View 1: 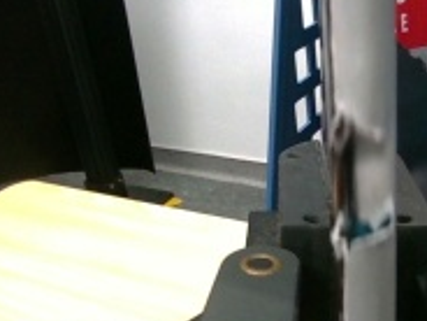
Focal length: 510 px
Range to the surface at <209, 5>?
1.61 m
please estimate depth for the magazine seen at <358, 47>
0.05 m
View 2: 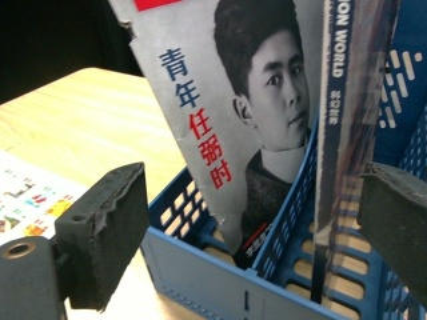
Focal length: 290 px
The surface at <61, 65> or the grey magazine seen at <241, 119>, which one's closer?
the grey magazine seen at <241, 119>
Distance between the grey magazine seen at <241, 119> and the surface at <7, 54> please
1.54 m
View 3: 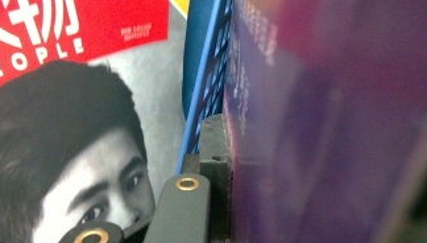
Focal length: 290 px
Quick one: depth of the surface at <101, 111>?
0.15 m
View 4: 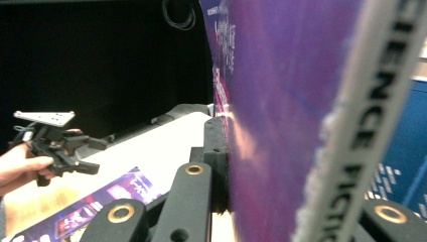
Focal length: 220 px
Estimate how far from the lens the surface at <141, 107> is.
1.71 m
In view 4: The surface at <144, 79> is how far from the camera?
1.62 m
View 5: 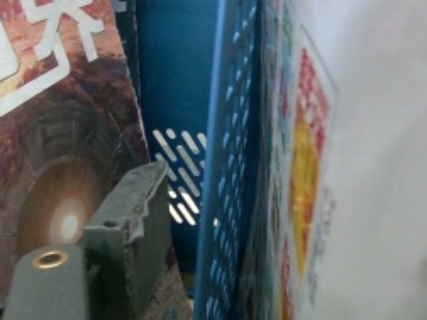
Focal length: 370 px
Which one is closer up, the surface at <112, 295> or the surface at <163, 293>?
the surface at <112, 295>
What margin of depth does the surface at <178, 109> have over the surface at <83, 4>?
0.09 m
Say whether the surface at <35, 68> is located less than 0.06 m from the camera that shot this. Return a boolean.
false
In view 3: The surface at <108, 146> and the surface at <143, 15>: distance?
0.08 m
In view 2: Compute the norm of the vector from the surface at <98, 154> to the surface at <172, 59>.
0.27 m
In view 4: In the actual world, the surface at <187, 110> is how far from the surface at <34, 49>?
1.17 m
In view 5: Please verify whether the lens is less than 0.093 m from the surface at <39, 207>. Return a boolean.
false
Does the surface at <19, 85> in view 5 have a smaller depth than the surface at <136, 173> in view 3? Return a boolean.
true
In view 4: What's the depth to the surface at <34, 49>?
1.11 m
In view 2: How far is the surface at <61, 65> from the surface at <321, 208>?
1.71 m
